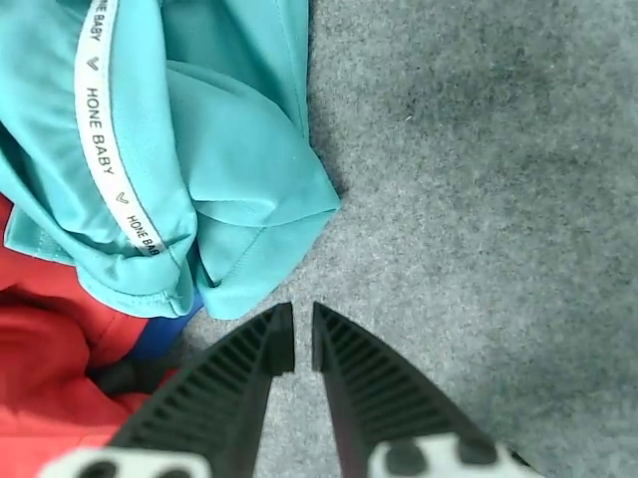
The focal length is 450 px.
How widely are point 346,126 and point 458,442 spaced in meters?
0.179

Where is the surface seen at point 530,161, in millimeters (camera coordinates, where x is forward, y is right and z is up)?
(224, 106, 39)

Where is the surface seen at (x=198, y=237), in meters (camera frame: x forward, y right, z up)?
(0.205, -0.054, 0.001)

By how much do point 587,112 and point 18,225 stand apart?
25.3 centimetres

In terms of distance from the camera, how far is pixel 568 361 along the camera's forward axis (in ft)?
0.787

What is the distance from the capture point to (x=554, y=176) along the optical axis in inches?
8.83

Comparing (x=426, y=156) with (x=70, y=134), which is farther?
(x=426, y=156)

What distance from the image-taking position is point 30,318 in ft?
0.630

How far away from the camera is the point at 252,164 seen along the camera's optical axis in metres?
0.180

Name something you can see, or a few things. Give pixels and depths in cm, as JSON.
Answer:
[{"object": "smooth teal shirt", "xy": [229, 149], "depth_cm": 17.2}]

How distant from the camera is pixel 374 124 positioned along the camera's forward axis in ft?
0.751

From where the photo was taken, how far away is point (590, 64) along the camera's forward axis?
213 mm

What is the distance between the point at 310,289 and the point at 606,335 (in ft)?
0.514

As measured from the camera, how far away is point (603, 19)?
20.9cm

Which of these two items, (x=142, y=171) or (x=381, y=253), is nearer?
(x=142, y=171)

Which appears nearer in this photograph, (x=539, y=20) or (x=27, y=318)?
(x=27, y=318)

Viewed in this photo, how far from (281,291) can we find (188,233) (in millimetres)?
83

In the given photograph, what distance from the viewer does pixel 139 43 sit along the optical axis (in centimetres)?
15.1
